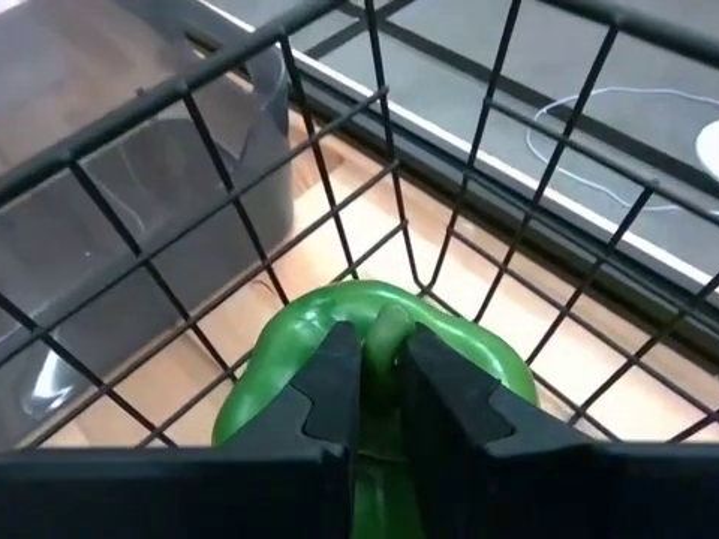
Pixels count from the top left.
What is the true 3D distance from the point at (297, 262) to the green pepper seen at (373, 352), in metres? Roughly 0.128 metres.
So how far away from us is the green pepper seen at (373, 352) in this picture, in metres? Its depth is about 0.104 metres.
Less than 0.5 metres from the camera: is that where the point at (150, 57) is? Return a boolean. True
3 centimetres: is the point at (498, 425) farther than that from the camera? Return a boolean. True
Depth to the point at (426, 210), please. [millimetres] Its depth is about 240 millimetres.
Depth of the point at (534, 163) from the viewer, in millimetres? Roughly 1379 millimetres.
